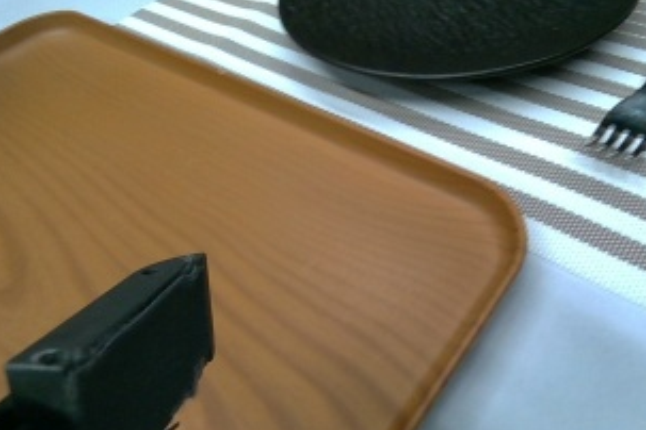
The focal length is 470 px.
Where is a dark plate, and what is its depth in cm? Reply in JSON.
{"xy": [393, 26], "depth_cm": 27.4}
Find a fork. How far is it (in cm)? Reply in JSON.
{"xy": [627, 130], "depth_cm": 21.0}
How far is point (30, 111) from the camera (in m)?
0.27
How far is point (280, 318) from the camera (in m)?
0.17
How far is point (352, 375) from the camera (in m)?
0.15
